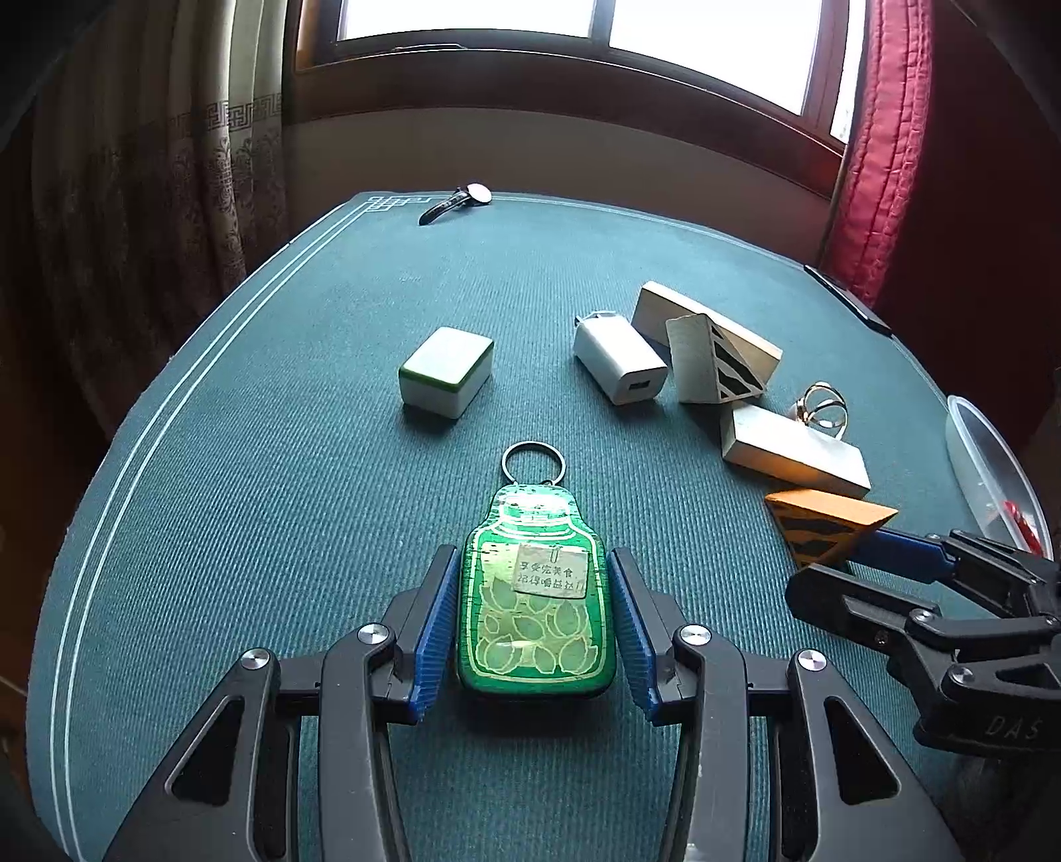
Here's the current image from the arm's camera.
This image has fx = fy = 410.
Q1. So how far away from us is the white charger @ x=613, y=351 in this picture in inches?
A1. around 7.1 inches

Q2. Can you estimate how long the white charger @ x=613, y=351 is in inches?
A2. around 2.0 inches

